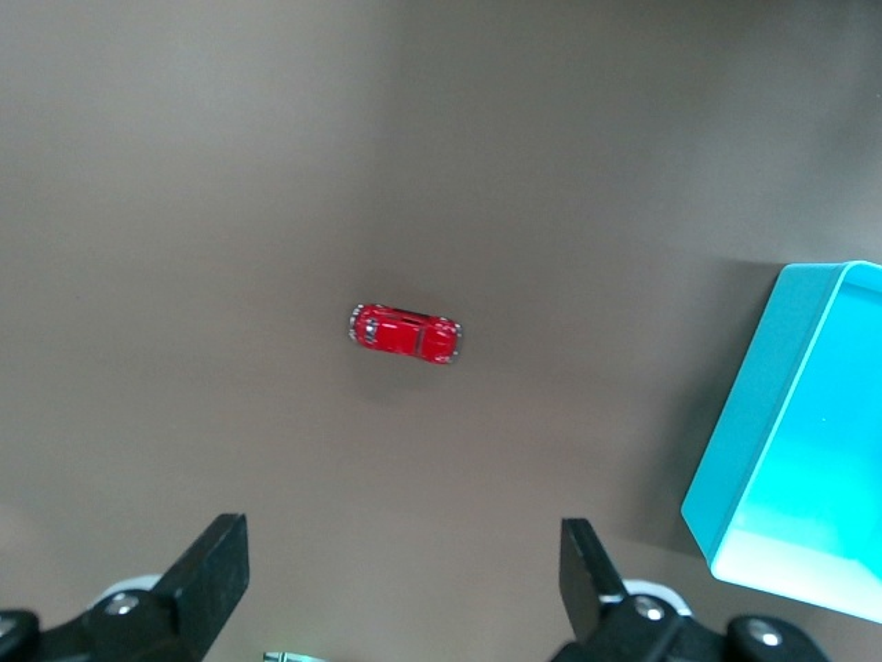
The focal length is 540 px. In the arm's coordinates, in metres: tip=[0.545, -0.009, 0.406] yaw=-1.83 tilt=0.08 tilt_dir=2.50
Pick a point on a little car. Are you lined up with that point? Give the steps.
Little car: at (430, 338)
Where the gripper would land: (441, 320)
Gap right in the picture ≈ -0.010 m
Gap up in the picture ≈ -0.013 m
Picture right, in the arm's axes = (cos(yaw), sin(yaw)) = (cos(-1.83), sin(-1.83)) = (-0.256, -0.967)
Picture up, in the arm's axes = (-sin(yaw), cos(yaw)) = (0.967, -0.256)
Move = gap right × picture right + gap up × picture up = -0.010 × (-0.256, -0.967) + (-0.013) × (0.967, -0.256) = (-0.010, 0.013) m
Target = tip + move = (0.545, -0.009) + (-0.010, 0.013) = (0.535, 0.004) m
Distance to move = √((-0.010)² + 0.013²) = 0.016 m
Lined up (within 0.02 m)? 0.016 < 0.02, so yes
